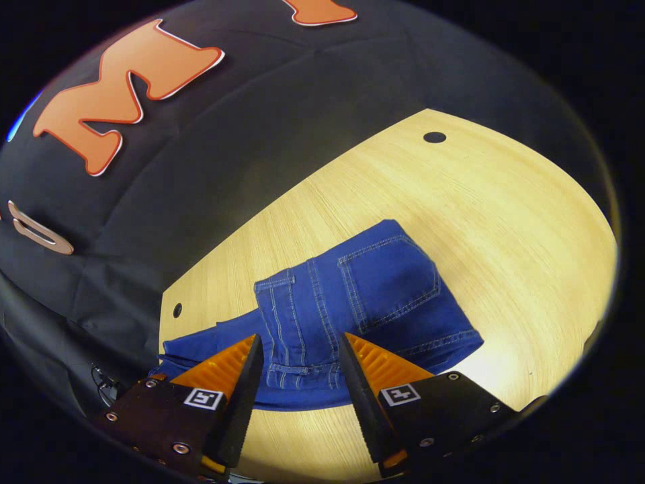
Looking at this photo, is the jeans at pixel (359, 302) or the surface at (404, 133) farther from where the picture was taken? My answer is the surface at (404, 133).
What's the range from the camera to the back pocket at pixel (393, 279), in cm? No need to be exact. Roughly 22 centimetres.
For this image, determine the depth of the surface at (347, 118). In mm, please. Approximately 408 millimetres.
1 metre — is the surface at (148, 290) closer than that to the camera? yes
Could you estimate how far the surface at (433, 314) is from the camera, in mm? The surface at (433, 314) sits about 188 millimetres away.
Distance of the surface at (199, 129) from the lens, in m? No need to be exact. I'd say 0.29 metres.
